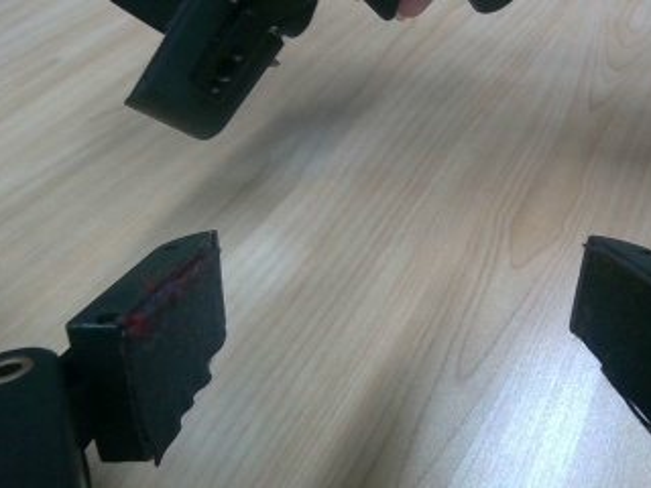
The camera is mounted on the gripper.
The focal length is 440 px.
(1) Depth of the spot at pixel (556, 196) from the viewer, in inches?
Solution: 8.4 in
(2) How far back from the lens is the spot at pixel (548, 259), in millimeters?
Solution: 193 mm
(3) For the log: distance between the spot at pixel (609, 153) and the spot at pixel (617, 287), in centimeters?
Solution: 18.6 cm
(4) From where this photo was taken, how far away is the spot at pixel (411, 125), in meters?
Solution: 0.241 m
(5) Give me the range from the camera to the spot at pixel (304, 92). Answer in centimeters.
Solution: 25.6 cm
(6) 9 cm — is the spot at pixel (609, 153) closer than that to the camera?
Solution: Nope
